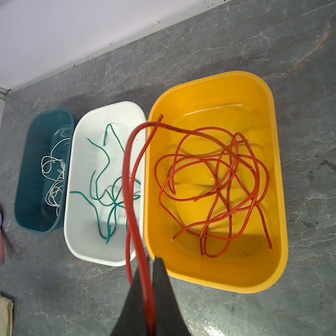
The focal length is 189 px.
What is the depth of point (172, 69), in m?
0.366
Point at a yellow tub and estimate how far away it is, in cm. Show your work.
Pixel: (226, 279)
Opposite edges: (145, 190), (282, 179)
Apparent size = sqrt((282 - 145)^2 + (190 - 179)^2) = 137 px
Actual size: about 16.3 cm
Depth = focal length * actual size / apparent size = 189 * 16.3 / 137 = 22.5 cm
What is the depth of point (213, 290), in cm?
26.7
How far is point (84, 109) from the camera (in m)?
0.469
